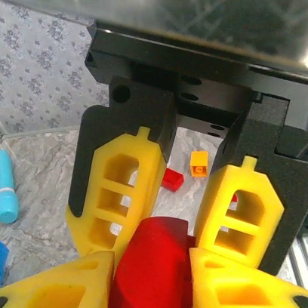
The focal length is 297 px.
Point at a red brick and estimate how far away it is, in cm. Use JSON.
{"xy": [152, 299], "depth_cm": 6.9}
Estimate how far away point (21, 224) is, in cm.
58.3
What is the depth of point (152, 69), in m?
0.091
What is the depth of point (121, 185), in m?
0.096
